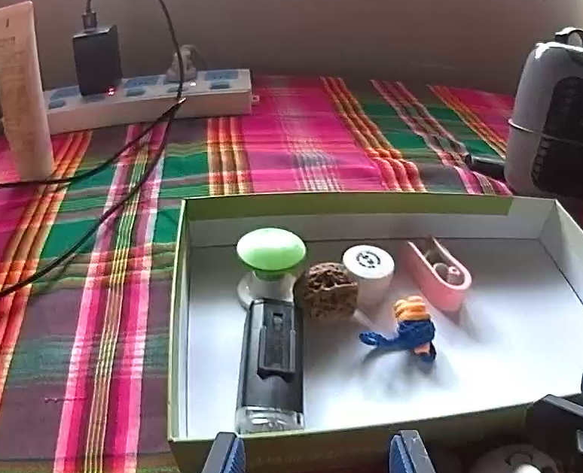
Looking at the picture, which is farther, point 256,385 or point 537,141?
point 537,141

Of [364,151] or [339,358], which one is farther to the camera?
[364,151]

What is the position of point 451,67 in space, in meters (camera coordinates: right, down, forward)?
(0.222, -0.251, 0.610)

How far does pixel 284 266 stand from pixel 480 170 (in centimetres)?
24.2

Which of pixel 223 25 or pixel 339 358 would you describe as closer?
pixel 339 358

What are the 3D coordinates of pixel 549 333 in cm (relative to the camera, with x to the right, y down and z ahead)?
(14.5, 5.0, 22.8)

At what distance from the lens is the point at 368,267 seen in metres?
0.23

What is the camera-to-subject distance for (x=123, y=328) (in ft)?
0.73

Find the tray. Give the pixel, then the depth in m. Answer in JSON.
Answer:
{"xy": [355, 444], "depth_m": 0.151}

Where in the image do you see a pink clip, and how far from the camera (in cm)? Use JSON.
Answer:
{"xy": [439, 273], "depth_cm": 25.0}

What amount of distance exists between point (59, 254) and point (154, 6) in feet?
1.27

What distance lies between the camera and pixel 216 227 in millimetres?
262

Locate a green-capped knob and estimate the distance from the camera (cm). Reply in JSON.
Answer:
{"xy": [272, 259], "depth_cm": 21.8}

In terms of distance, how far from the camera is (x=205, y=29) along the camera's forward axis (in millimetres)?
540

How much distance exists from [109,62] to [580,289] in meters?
0.45

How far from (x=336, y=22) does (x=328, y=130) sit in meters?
0.23

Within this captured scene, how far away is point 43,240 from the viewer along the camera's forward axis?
0.904ft

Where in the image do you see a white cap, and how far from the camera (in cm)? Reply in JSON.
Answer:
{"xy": [367, 269], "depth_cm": 23.3}

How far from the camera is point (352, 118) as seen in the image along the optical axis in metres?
0.45

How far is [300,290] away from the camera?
21.7 cm

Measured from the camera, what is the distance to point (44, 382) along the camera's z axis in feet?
0.63

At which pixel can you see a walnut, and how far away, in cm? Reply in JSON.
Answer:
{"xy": [330, 292], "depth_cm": 21.2}
